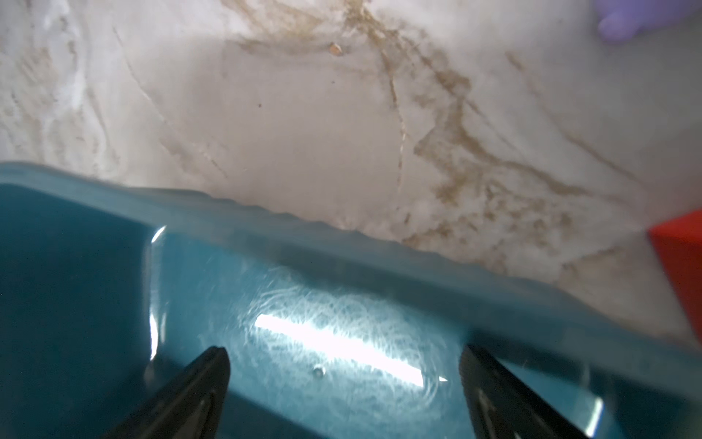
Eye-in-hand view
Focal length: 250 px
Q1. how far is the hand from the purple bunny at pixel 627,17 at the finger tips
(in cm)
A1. 13.7 cm

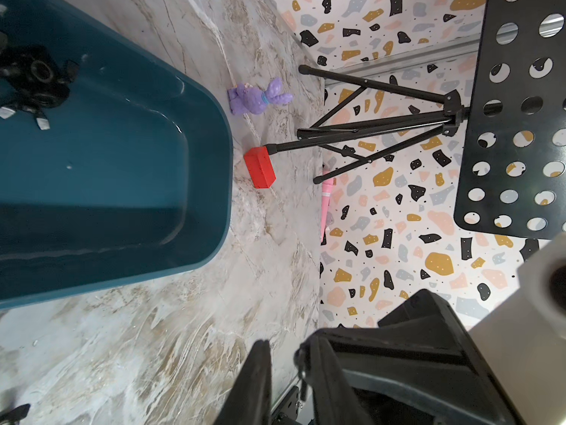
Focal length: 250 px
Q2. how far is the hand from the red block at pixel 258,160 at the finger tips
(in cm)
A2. 31.9 cm

